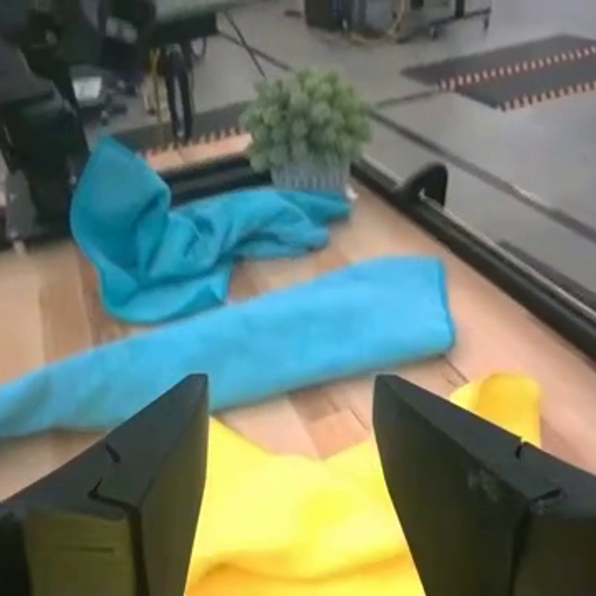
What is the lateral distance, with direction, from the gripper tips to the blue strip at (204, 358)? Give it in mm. 39 mm left.
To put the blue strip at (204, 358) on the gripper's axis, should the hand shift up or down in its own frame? Down.
